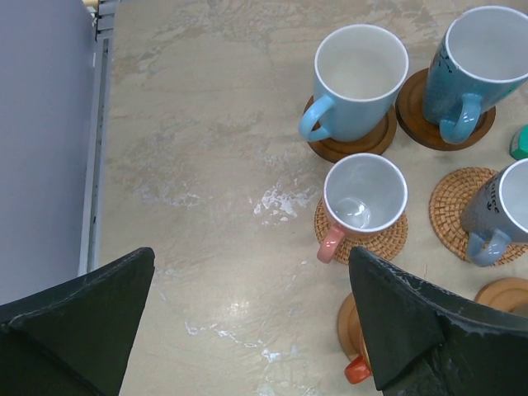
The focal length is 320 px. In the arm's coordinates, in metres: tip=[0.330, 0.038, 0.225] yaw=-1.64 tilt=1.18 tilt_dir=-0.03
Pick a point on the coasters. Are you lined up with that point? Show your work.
Coasters: at (389, 245)
Going straight down, the gripper lands at: (280, 289)
Offset right in the image ≈ 0.118 m
Offset up in the image ≈ 0.042 m
Image right, in the arm's axes = (cos(yaw), sin(yaw)) = (cos(-1.64), sin(-1.64)) = (-0.069, -0.998)
Image up, in the arm's axes = (-sin(yaw), cos(yaw)) = (0.998, -0.069)
Move = offset right × image right + offset up × image up = 0.118 × (-0.069, -0.998) + 0.042 × (0.998, -0.069) = (0.034, -0.121) m
Goal = tip + move = (0.330, 0.038) + (0.034, -0.121) = (0.364, -0.083) m
Length of the move = √(0.034² + (-0.121)²) = 0.126 m
Lined up (within 0.02 m)? 0.126 ≥ 0.02, so no
